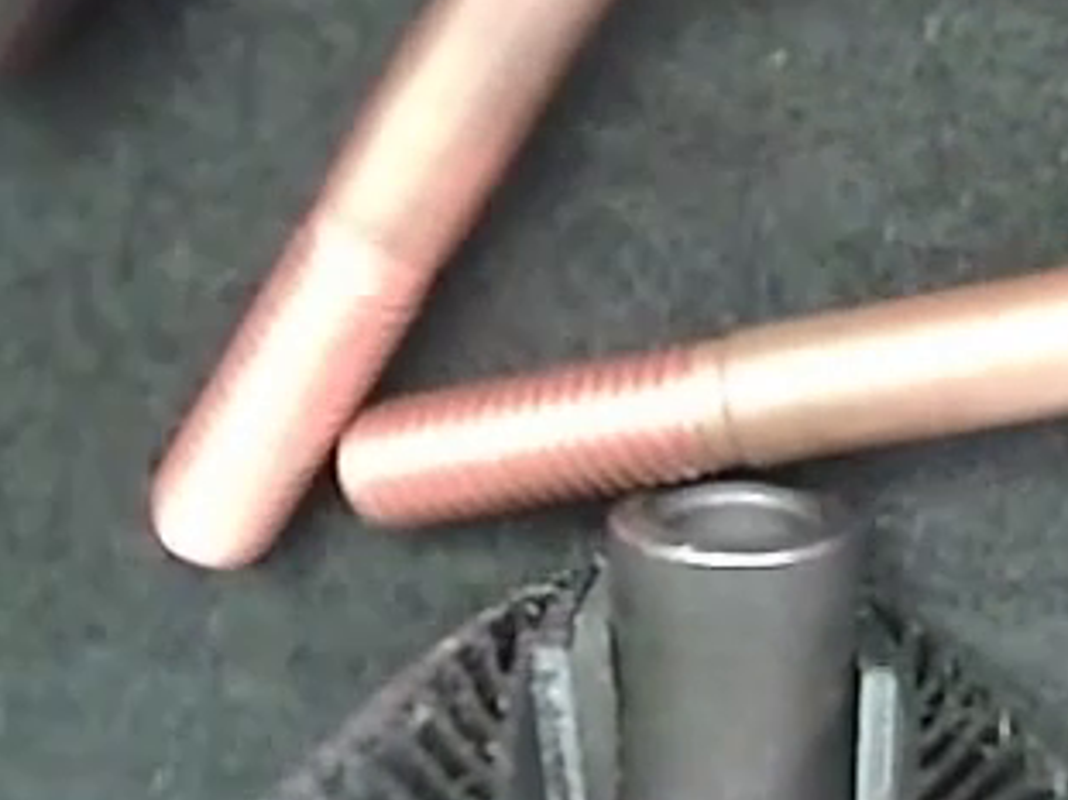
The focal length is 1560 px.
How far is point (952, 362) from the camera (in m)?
0.11
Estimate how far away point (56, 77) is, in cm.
11.5
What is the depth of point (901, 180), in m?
0.11
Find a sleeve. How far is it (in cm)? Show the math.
Position in the image: (722, 784)
Edges: (623, 739), (846, 739)
Size in pixels = 846 − 623 = 223 px
True size ≈ 1.6 cm
Depth = focal length × true size / size in pixels = 1560 × 1.6 / 223 = 11.2 cm
